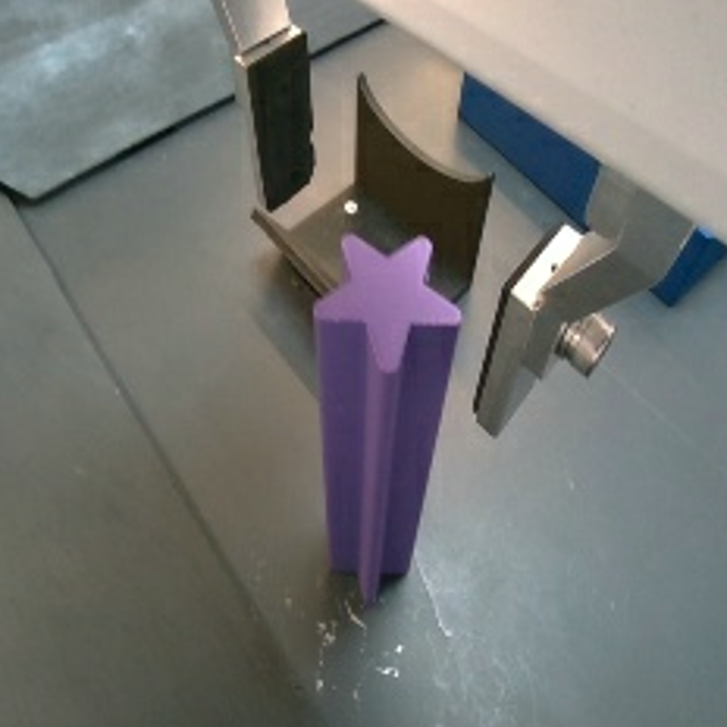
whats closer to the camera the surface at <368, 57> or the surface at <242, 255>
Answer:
From the camera's viewpoint, the closer of the surface at <368, 57> and the surface at <242, 255> is the surface at <242, 255>.
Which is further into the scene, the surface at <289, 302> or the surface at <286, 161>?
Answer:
Comparing how far the surface at <289, 302> and the surface at <286, 161> are from the camera, the farther is the surface at <289, 302>.
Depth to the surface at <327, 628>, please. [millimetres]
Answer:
The surface at <327, 628> sits 243mm from the camera.
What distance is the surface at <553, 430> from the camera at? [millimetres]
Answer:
From where the picture was taken, the surface at <553, 430> is about 302mm away.
